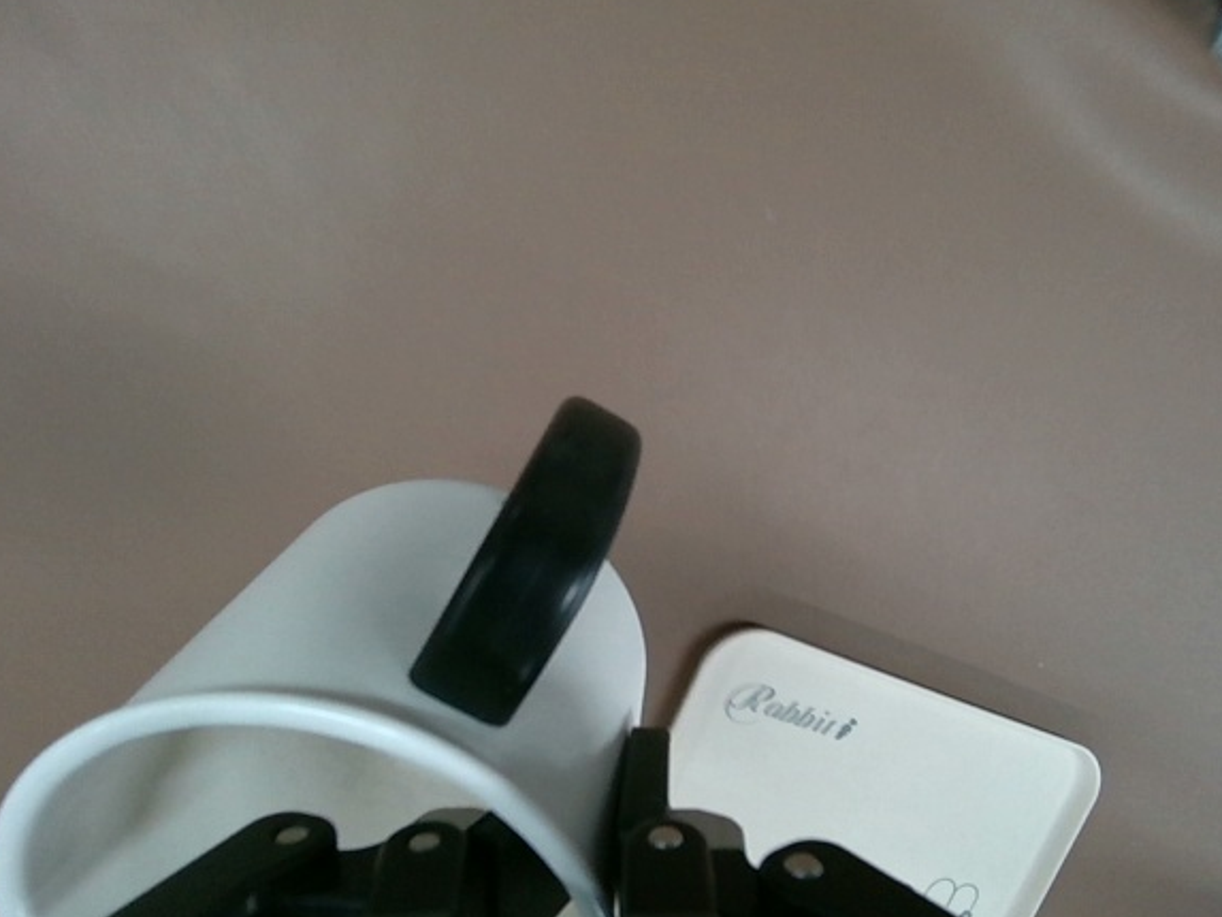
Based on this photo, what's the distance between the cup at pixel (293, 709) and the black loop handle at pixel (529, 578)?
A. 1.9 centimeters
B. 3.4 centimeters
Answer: B.
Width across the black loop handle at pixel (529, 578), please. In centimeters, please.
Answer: 1.4 centimeters
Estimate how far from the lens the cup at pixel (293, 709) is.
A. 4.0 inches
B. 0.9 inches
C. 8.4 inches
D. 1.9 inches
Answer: A.
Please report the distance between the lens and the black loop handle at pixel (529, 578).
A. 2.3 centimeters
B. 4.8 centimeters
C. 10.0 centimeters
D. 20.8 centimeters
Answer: C.
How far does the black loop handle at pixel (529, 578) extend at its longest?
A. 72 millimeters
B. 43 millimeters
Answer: B.
